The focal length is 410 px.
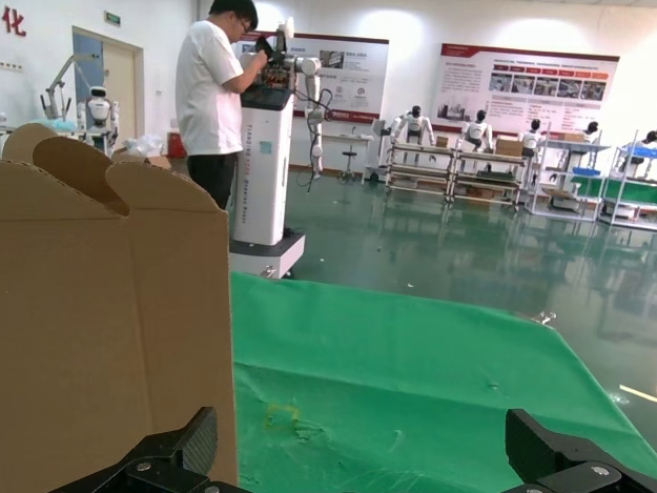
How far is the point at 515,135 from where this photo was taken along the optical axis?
21.180ft

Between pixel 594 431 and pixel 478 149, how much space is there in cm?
615.8

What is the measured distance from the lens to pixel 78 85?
18.194 ft

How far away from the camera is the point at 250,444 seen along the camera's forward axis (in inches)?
16.05

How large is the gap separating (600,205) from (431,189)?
2.319 metres

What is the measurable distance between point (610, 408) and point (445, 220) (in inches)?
184.15

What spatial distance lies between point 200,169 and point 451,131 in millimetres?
5399

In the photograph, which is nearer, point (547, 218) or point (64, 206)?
point (64, 206)

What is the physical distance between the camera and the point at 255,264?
2339 millimetres

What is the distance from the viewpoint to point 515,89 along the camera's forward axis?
6311 millimetres

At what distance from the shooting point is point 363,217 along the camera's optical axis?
15.804 feet

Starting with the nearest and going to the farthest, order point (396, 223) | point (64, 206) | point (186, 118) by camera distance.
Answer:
point (64, 206), point (186, 118), point (396, 223)

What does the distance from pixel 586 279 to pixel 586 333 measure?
1130 millimetres

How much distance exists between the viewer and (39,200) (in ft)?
0.652

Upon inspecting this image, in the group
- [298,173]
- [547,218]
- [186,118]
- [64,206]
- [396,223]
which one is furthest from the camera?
[298,173]

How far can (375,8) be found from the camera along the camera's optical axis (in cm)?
647.8

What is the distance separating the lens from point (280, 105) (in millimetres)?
2315

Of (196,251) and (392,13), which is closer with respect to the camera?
(196,251)

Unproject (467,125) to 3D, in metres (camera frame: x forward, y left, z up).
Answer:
(6.217, -2.104, 1.834)

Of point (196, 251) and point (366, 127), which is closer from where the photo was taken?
point (196, 251)

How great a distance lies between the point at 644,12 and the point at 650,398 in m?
6.197

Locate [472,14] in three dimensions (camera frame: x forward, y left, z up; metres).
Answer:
(6.216, -2.196, 3.544)

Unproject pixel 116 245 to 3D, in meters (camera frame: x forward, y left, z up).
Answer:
(0.212, 0.110, 0.001)
